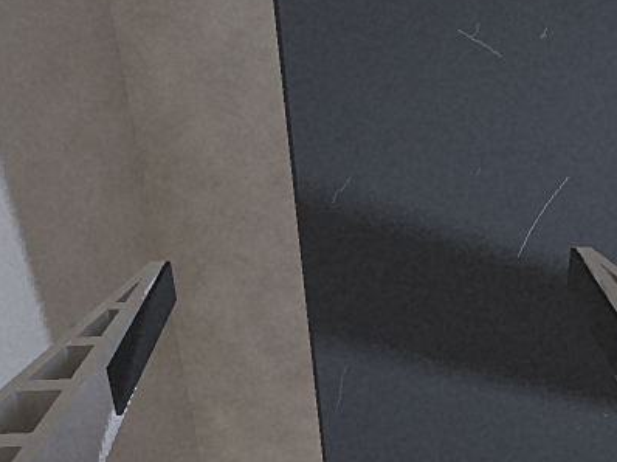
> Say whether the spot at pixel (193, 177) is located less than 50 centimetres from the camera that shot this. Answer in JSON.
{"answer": false}
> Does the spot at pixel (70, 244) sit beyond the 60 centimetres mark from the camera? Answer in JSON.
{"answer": true}
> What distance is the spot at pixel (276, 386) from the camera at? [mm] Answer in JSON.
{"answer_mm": 1246}
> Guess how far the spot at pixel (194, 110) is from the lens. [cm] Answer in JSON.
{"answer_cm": 102}
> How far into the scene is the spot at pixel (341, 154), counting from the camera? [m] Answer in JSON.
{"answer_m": 0.24}
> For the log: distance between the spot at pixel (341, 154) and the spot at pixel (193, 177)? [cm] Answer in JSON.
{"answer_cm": 85}
